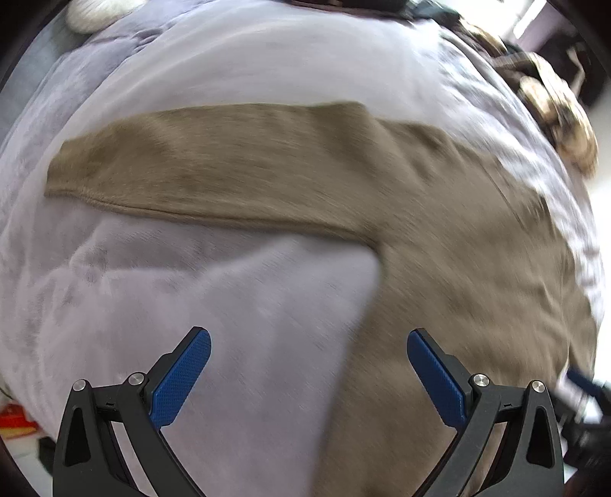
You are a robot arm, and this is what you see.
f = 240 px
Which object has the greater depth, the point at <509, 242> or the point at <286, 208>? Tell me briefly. I think the point at <509, 242>.
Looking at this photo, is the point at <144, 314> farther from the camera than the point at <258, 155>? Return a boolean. False
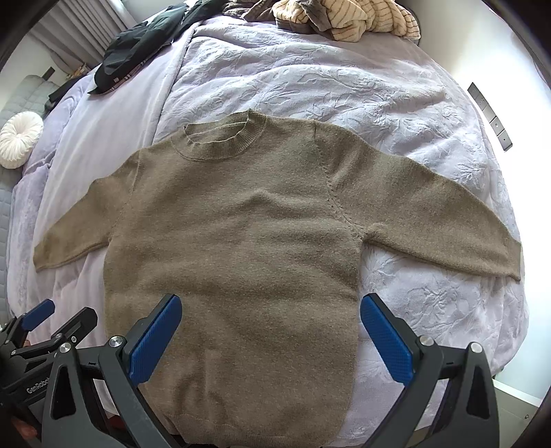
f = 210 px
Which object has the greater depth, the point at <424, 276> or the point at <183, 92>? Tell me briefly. I think the point at <183, 92>.
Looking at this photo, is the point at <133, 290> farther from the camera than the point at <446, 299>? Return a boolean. True
